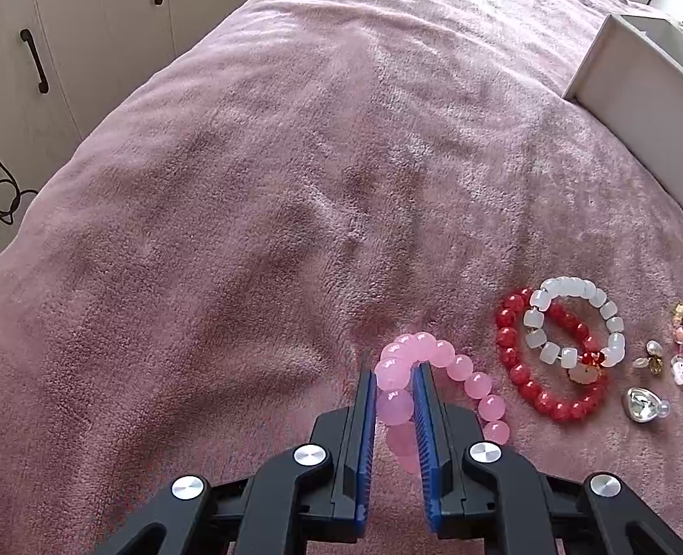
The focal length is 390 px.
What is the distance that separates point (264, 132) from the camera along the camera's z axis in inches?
8.14

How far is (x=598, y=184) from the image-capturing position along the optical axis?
227mm

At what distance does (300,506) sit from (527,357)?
0.141 m

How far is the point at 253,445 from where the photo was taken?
136 mm

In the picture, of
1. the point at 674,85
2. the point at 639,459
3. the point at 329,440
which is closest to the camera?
the point at 329,440

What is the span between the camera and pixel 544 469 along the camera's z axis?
5.62 inches

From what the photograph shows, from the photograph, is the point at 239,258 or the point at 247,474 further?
the point at 239,258

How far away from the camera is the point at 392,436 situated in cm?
12.6

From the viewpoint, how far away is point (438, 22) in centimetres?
29.9

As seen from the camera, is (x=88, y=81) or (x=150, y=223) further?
(x=88, y=81)

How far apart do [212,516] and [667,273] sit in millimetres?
285

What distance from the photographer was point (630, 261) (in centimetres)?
19.9

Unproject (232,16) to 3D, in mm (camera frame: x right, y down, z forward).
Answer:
(-117, -258, 320)

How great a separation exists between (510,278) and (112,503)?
208 mm

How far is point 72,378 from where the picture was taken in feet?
0.431

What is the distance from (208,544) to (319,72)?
26.0 centimetres

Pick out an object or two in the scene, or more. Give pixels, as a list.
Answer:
- pink bead bracelet (467, 381)

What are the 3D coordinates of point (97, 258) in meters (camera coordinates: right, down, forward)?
(-0.115, -0.009, 0.159)
